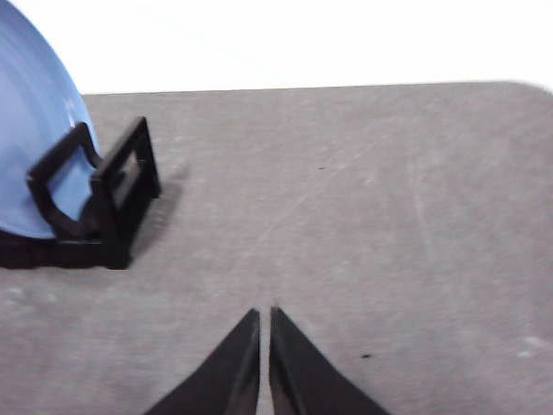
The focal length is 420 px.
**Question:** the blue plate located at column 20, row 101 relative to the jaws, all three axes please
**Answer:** 20.5 cm to the left, then 3.8 cm up, then 26.5 cm forward

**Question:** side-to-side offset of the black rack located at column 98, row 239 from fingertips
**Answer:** 12.7 cm to the left

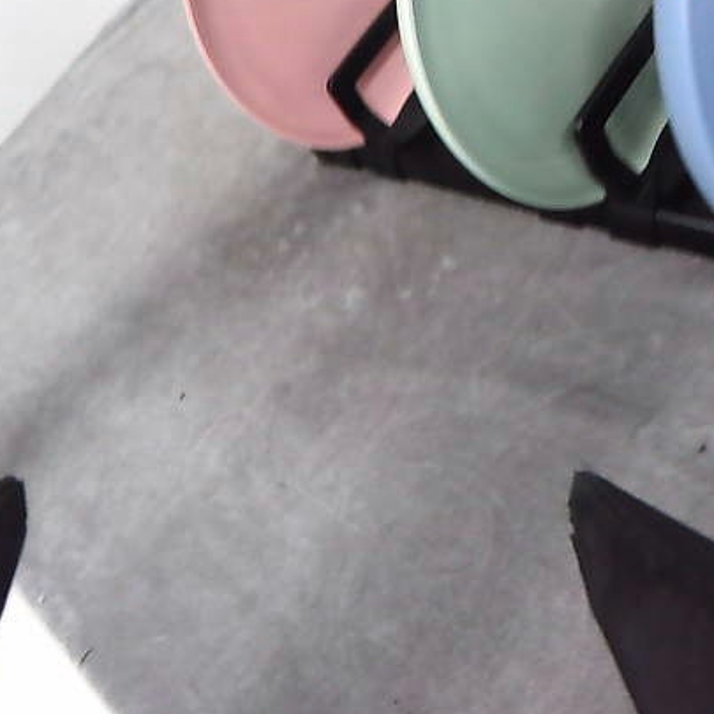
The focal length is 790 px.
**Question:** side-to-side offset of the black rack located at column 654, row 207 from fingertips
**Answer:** 17.0 cm to the right

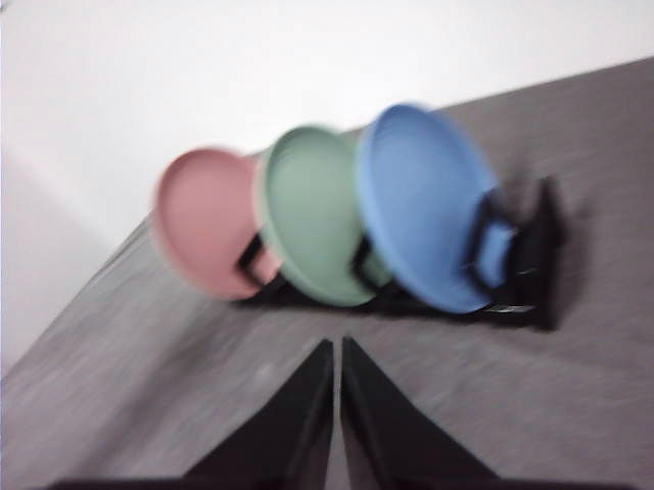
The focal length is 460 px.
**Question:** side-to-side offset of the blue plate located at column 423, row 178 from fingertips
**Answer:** 8.5 cm to the right

